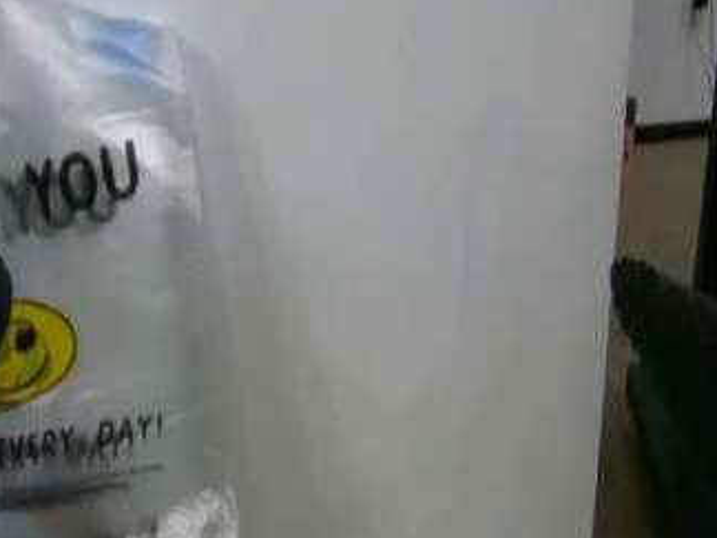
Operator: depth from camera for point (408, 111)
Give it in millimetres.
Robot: Roughly 551 millimetres from the viewpoint.
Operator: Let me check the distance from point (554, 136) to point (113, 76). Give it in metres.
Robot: About 0.331 metres.
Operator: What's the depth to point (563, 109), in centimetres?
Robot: Point (563, 109) sits about 57.8 centimetres away.
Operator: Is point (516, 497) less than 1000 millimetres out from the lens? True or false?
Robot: true
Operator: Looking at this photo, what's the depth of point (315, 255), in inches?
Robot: About 22.0 inches from the camera.
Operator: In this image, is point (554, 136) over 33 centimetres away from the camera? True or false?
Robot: true
